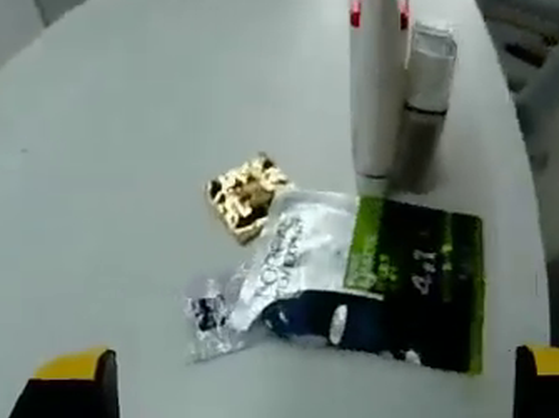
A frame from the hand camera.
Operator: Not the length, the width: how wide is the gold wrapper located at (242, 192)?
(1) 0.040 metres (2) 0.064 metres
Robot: 2
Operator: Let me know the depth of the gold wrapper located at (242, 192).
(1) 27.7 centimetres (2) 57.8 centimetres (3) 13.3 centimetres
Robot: 1
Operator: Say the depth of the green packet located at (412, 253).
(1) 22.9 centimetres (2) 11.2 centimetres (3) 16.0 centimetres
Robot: 1
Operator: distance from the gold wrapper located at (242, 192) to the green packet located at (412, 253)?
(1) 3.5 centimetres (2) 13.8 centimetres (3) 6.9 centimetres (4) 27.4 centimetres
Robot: 2
